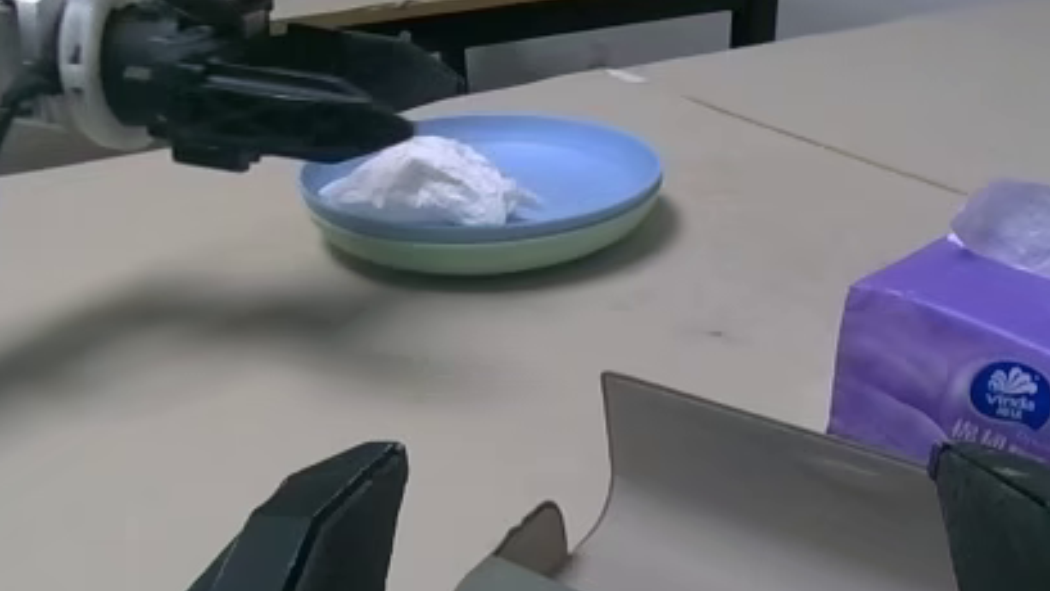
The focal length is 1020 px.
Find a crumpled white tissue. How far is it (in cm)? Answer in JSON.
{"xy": [430, 173], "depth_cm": 50.1}
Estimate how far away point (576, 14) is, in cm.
135.5
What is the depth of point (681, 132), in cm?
71.2
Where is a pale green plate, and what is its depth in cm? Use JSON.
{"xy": [530, 245], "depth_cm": 47.0}
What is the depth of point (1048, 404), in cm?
29.6
